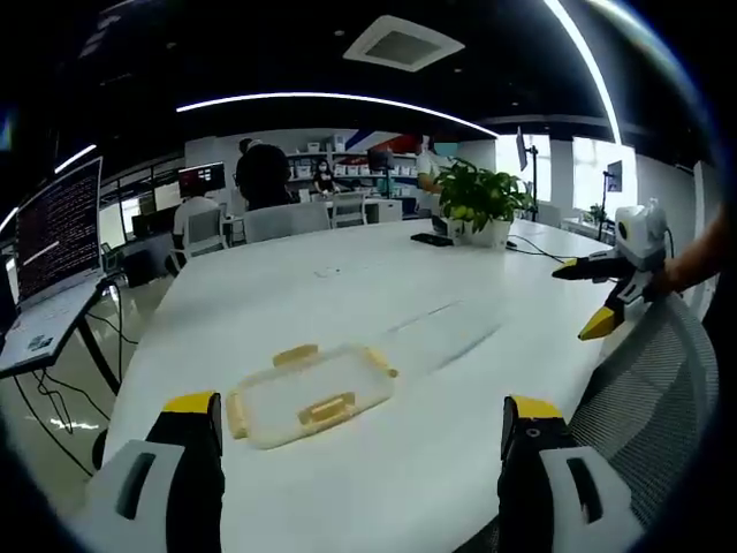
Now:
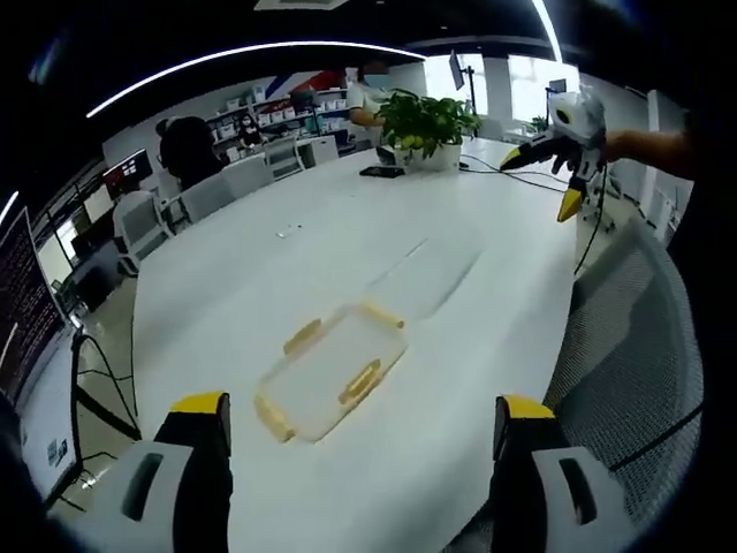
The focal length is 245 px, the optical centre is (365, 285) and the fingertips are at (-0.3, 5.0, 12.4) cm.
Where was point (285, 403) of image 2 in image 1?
[255, 408]
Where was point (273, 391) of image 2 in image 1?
[251, 395]
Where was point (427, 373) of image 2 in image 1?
[402, 425]
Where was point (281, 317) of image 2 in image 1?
[287, 338]
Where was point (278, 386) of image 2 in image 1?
[257, 393]
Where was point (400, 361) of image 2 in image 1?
[381, 405]
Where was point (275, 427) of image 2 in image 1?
[233, 422]
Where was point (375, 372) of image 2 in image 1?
[348, 406]
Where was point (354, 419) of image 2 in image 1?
[314, 442]
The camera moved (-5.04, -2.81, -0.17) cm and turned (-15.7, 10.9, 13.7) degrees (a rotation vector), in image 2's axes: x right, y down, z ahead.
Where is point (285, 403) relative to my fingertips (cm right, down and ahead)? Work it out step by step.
In image 1: (255, 408)
Lens distortion: large, but it mostly cancels out here
Without the rotation = (255, 408) rotated by (15.7, -10.9, -13.7) degrees = (235, 367)
Disparity in x = 235 − 285 = -50 px
Pixels from centre = 235 − 365 = -130 px
Depth = (focal length × move right − pixels from centre × move ahead) ÷ disparity = (245 × (-5.04) − (-130) × (-0.17)) ÷ (-50) = (-1234.8 − 22.1) ÷ (-50) = -1256.9 ÷ (-50) = 25.1 cm
Right of the camera ≈ -9.3 cm
Down from the camera ≈ 13.8 cm
Offset = (right, down, depth) − fingertips = (-9.3, 13.8, 25.1) − (-0.3, 5.0, 12.4) = (-9.0, 8.8, 12.7) cm
If I closed now, would that point be between the fingertips? no
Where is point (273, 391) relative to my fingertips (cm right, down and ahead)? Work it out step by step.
In image 1: (251, 395)
Lens distortion: large, but it mostly cancels out here
Without the rotation = (251, 395) rotated by (15.7, -10.9, -13.7) degrees = (226, 357)
Disparity in x = 226 − 273 = -47 px
Pixels from centre = 226 − 365 = -139 px
Depth = (focal length × move right − pixels from centre × move ahead) ÷ disparity = (245 × (-5.04) − (-139) × (-0.17)) ÷ (-47) = (-1234.8 − 23.63) ÷ (-47) = -1258.43 ÷ (-47) = 26.8 cm
Right of the camera ≈ -11.4 cm
Down from the camera ≈ 13.1 cm
Offset = (right, down, depth) − fingertips = (-11.4, 13.1, 26.8) − (-0.3, 5.0, 12.4) = (-11.1, 8.1, 14.4) cm
If I closed now, would that point be between the fingertips? no
